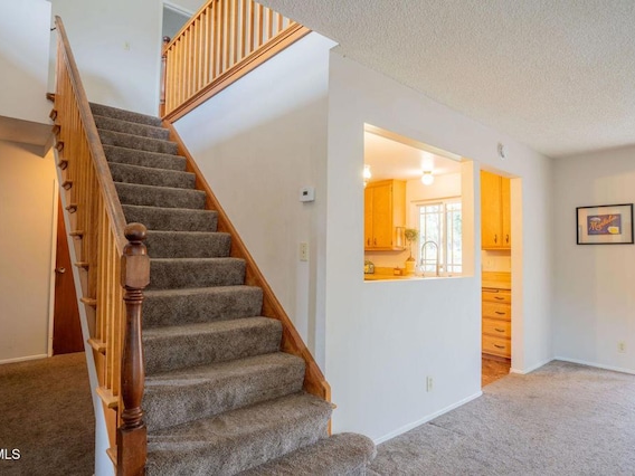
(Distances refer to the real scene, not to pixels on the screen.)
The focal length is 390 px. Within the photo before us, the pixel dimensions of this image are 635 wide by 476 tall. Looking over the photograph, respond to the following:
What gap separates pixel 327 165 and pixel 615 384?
12.2 ft

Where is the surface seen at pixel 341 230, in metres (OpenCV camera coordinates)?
(0.15, -0.04, 2.33)

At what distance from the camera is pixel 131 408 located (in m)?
1.51

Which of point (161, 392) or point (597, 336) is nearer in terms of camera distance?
point (161, 392)

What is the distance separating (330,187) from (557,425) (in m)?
2.47

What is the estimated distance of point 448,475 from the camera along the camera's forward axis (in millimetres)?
2180

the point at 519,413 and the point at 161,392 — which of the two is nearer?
the point at 161,392

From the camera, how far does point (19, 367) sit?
14.2 feet

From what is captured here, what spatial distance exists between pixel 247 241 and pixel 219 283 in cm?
38

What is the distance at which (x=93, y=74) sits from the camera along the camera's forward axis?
4.59 meters

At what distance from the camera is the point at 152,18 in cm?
509

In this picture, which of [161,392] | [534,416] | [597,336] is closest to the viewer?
[161,392]

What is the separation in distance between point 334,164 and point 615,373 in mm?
4051

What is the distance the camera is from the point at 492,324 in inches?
182

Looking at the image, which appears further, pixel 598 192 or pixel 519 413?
pixel 598 192

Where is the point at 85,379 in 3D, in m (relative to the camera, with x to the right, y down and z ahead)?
(-2.29, 1.40, 3.90)

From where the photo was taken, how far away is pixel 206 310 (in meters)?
2.54

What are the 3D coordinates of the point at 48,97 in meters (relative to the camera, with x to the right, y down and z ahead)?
(-2.39, -1.25, 3.52)

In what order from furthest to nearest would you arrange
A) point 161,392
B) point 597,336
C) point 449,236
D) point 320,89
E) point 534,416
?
point 449,236 > point 597,336 > point 534,416 > point 320,89 > point 161,392

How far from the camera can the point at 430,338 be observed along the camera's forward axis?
2.94m

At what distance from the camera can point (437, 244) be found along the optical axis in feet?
18.6

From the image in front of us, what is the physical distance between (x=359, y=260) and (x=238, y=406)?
1.07m

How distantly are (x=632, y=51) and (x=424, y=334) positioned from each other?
2.22 metres
